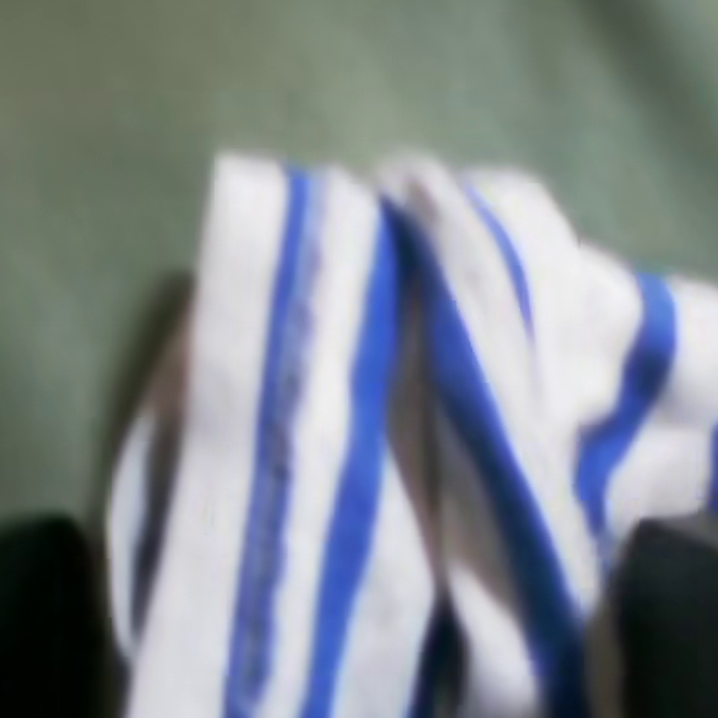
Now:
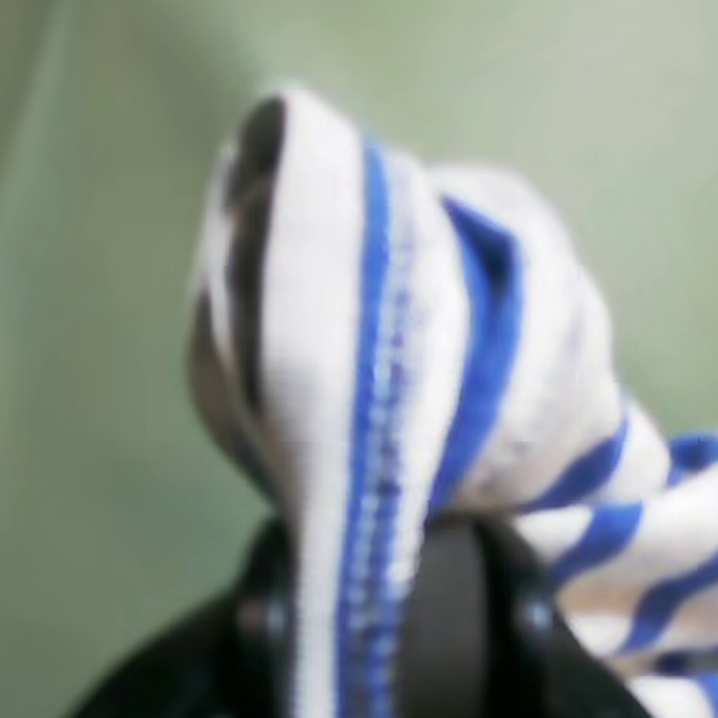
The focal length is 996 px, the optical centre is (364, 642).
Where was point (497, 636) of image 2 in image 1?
on the gripper
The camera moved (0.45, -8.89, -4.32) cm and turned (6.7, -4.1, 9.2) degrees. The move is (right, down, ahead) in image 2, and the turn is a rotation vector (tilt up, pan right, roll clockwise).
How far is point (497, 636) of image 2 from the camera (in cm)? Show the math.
In image 1: it moves with the camera, so can't triangulate
Depth by eye ≈ 10.3 cm
